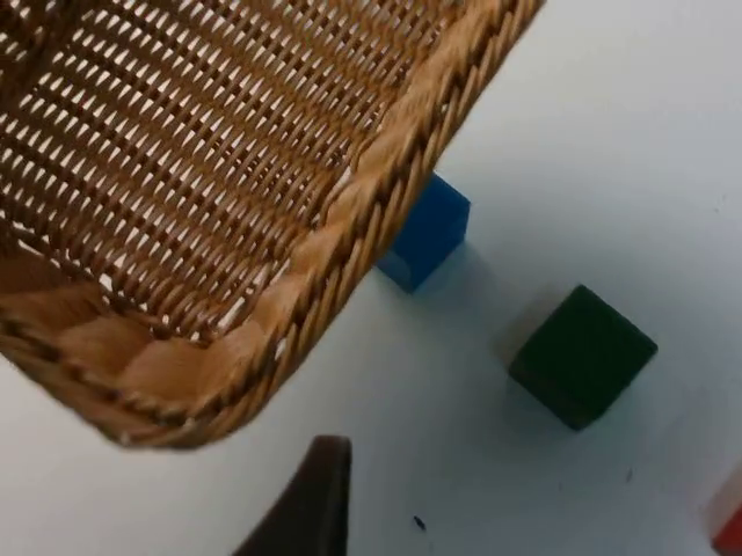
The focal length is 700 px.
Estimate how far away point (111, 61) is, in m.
0.312
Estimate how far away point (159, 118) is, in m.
0.310
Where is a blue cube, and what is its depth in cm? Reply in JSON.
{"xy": [427, 228], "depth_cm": 37.0}
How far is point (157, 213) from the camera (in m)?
0.300
